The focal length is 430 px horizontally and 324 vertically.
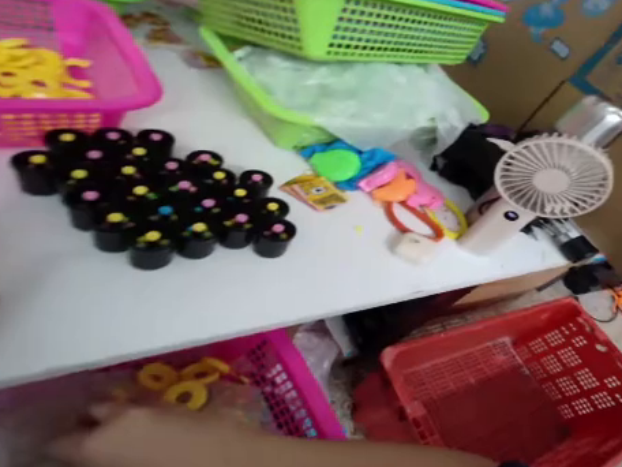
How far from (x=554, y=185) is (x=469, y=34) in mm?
315

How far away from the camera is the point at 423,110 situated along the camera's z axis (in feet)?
1.571

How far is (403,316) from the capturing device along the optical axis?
1.120 meters

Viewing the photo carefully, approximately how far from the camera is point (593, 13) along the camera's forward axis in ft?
1.448

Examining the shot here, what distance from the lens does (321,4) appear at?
0.370 m

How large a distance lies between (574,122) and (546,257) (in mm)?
244

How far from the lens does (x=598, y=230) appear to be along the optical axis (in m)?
0.558

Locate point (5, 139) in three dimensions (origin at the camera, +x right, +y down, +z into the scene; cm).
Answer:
(-24.0, -10.6, 43.3)

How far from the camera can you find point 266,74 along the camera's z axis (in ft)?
1.556

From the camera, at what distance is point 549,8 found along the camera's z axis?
50.7 centimetres

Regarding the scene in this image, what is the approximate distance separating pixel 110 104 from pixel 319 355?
0.736m

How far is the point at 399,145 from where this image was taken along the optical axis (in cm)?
52.7

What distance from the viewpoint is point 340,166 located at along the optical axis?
51.0 centimetres

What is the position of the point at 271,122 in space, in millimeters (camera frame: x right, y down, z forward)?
(-41, -169, 516)

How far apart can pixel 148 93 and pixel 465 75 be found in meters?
0.560

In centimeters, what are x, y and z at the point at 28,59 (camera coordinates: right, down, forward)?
(-27.4, -23.6, 51.4)
